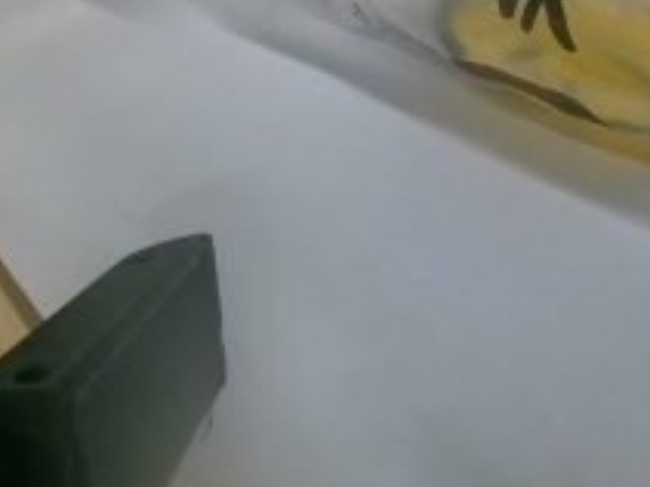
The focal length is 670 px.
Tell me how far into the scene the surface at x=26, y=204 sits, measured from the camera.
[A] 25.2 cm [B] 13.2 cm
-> A
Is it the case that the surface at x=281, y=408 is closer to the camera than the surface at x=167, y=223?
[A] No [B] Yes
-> B
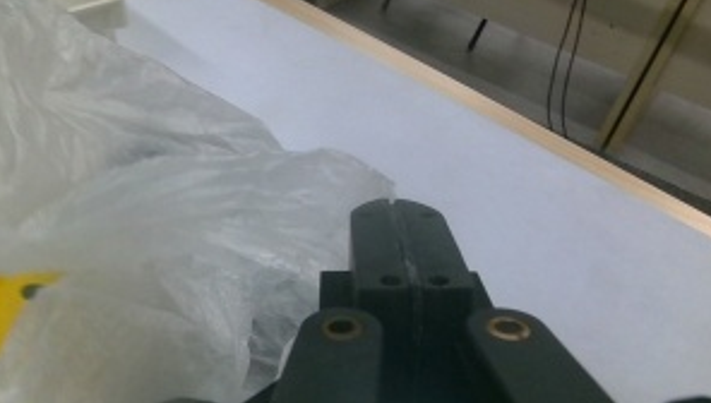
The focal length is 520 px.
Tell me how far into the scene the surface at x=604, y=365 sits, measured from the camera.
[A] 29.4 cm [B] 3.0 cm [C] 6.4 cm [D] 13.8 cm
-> A
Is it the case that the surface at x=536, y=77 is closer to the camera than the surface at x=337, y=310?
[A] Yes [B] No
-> B
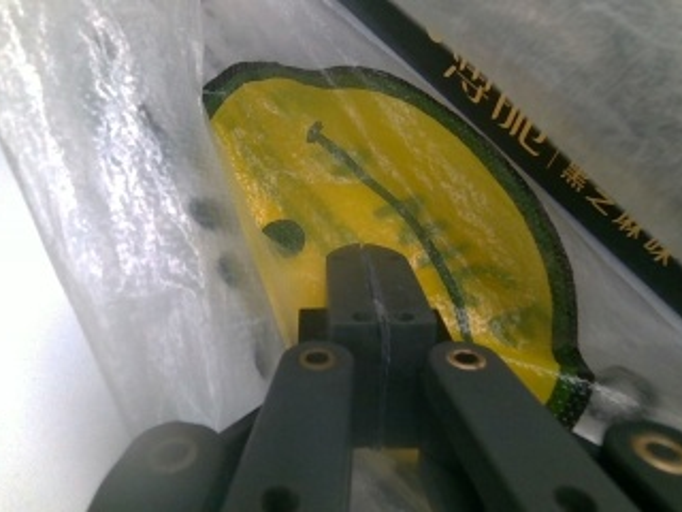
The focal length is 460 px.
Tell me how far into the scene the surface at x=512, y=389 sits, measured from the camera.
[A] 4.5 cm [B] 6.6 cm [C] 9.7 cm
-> B
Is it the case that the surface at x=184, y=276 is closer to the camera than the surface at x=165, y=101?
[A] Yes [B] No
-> A
